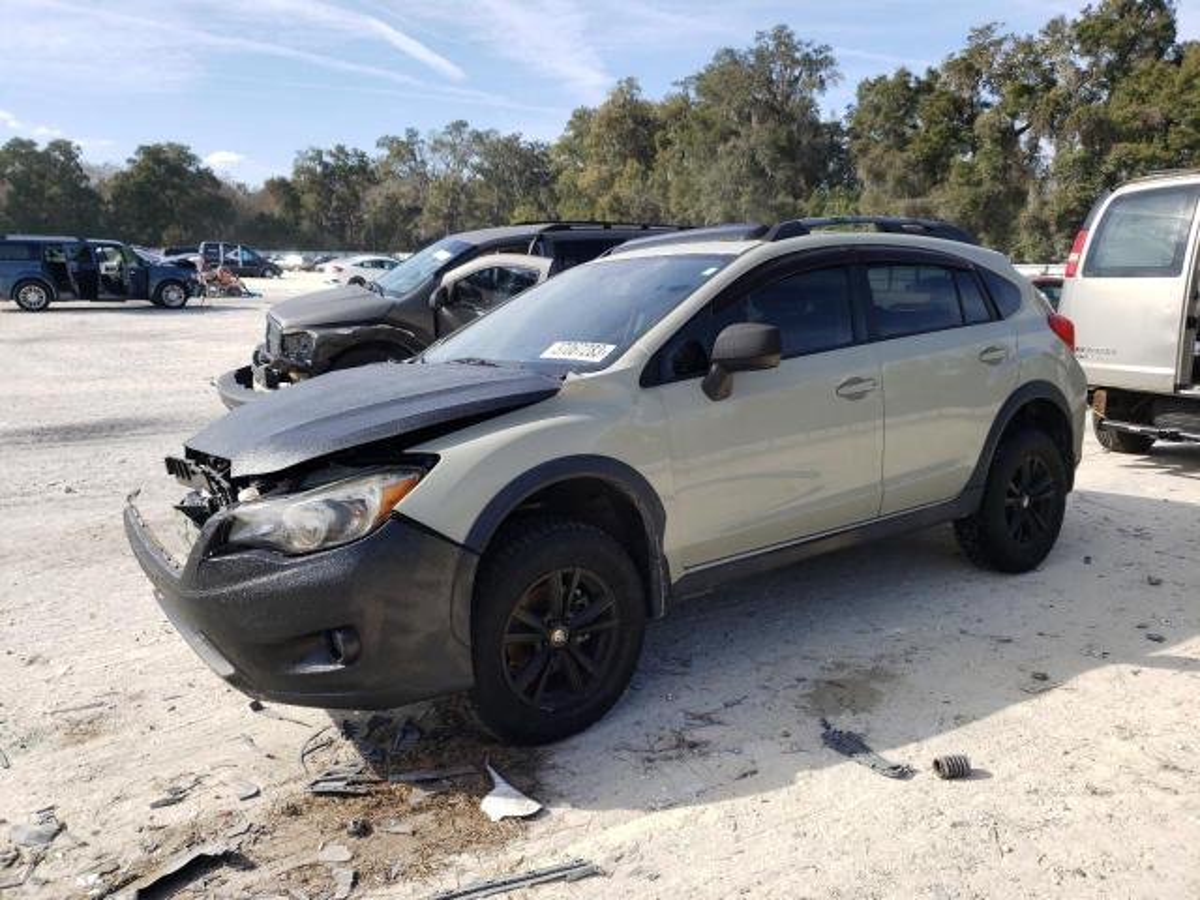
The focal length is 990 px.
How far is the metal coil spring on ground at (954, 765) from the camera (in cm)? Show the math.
Endpoints: (932, 767), (972, 768)
Actual span ≈ 13.1 cm
Span in pixels = √((972 - 932)² + (768 - 767)²) = 40 px
Distance = focal length · actual span / span in pixels = 990 · 13.1 / 40 = 324.2 cm
